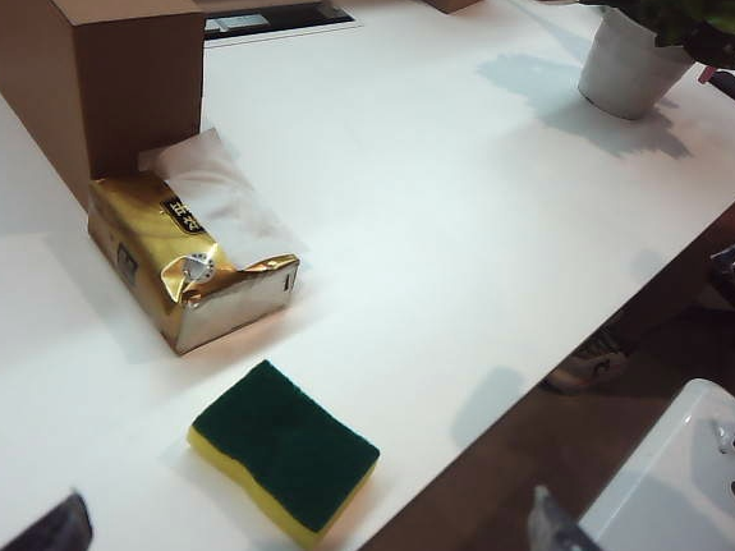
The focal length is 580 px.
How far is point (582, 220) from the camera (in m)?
0.684
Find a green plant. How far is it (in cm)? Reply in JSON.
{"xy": [710, 14], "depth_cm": 71.7}
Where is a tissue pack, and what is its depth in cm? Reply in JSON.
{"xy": [179, 272], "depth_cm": 39.3}
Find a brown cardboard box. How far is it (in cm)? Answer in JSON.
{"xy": [93, 58], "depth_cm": 37.0}
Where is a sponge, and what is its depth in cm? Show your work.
Position in the image: (301, 464)
Edge pixels: (221, 396), (346, 504)
Size in pixels = √((346 - 221)² + (504 - 396)²) = 165 px
Real size ≈ 10.3 cm
Depth = focal length · real size / size in pixels = 580 · 10.3 / 165 = 36.2 cm
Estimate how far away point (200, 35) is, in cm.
40.7
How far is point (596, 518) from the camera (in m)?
0.428
